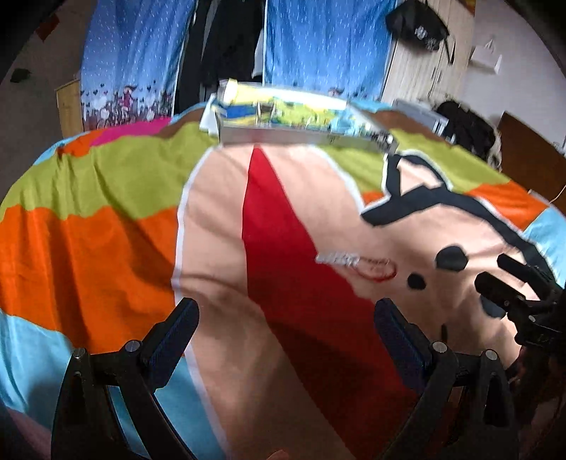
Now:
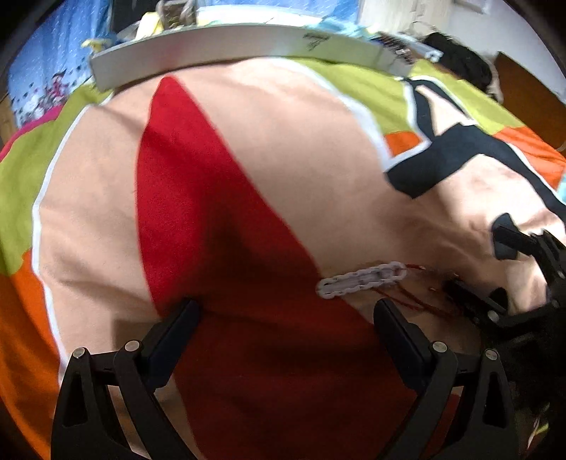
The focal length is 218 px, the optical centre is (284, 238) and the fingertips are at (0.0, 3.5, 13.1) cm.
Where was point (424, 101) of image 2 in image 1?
[397, 171]
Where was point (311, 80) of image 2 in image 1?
[327, 162]
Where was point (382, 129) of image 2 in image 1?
[360, 190]
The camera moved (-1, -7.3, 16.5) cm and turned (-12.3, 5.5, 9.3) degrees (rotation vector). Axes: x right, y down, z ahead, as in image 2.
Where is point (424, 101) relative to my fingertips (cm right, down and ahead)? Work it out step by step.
Match in image 1: (397, 171)
Lens distortion: too large to triangulate
Depth ~ 17.6 cm
Right of the camera ~ 16.4 cm
Down from the camera ~ -16.0 cm
Offset = (right, down, depth) - fingertips = (16.4, -16.0, 17.6) - (0.0, 3.5, 13.1) = (16.4, -19.5, 4.5) cm
If I closed now, would that point be between the fingertips? no
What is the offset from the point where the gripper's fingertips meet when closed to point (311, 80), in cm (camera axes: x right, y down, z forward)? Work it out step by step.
Match in image 1: (327, 162)
Lens distortion: too large to triangulate
Depth ~ 14.7 cm
Right of the camera ~ 2.3 cm
Down from the camera ~ -13.4 cm
Offset = (right, down, depth) - fingertips = (2.3, -13.4, 14.7) - (0.0, 3.5, 13.1) = (2.3, -16.9, 1.6) cm
If I closed now, would that point be between the fingertips? no
